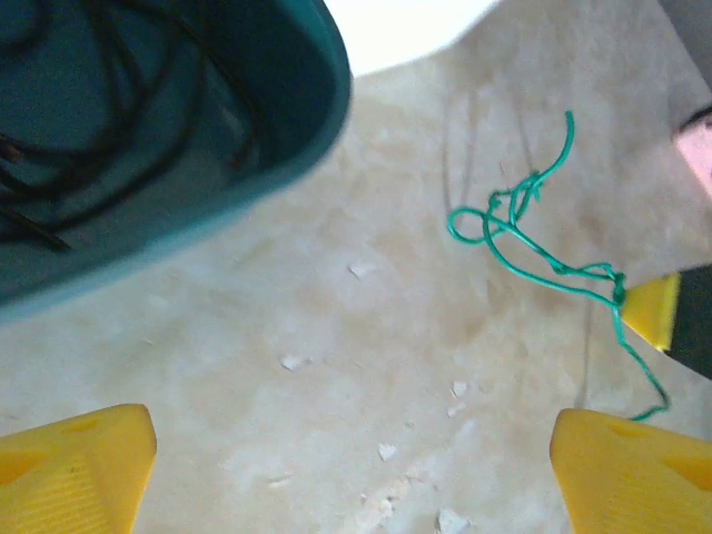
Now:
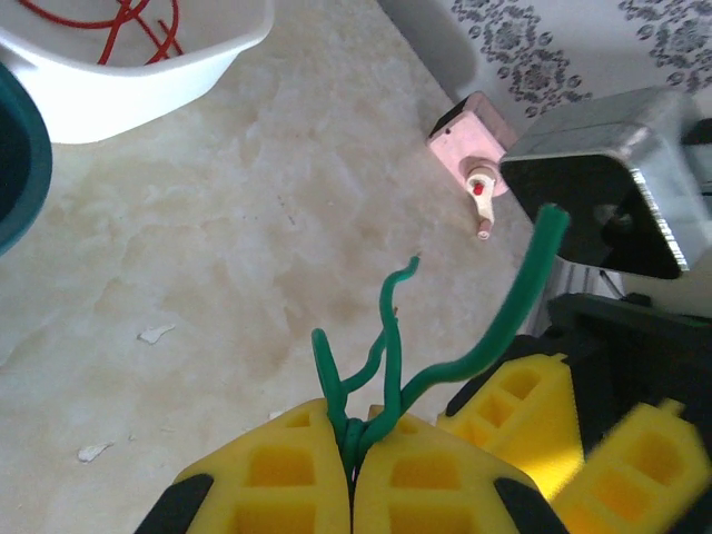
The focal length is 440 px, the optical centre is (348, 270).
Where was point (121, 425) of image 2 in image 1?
[321, 346]
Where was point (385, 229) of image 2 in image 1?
[607, 224]
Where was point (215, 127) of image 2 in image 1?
[449, 82]
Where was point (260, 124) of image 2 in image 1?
[493, 86]
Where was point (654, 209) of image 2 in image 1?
out of view
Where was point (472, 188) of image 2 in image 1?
out of view
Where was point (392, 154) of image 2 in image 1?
[628, 143]
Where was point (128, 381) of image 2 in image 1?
[333, 306]
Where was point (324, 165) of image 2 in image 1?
[551, 140]
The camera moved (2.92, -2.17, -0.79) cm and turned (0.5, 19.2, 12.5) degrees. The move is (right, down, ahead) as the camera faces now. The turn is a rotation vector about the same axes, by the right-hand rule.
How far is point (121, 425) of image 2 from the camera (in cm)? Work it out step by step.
In image 1: (321, 346)
Lens distortion: small
Corrected for the turn = (321, 346) rotated by (-0.5, -19.2, -12.5) degrees = (185, 377)
Shift in x = 185 - 121 = 64 px
Pixels from centre = 185 - 348 = -163 px
Depth = (focal length * move right - pixels from centre * move ahead) / shift = (440 * 2.92 - (-163) * (-0.79)) / 64 = (1284.8 - 128.77) / 64 = 1156.03 / 64 = 18.1 cm
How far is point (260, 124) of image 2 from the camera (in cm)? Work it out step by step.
In image 1: (493, 86)
Lens distortion: small
Corrected for the turn = (493, 86) rotated by (-0.5, -19.2, -12.5) degrees = (301, 87)
Shift in x = 301 - 260 = 41 px
Pixels from centre = 301 - 348 = -47 px
Depth = (focal length * move right - pixels from centre * move ahead) / shift = (440 * 2.92 - (-47) * (-0.79)) / 41 = (1284.8 - 37.13) / 41 = 1247.67 / 41 = 30.4 cm
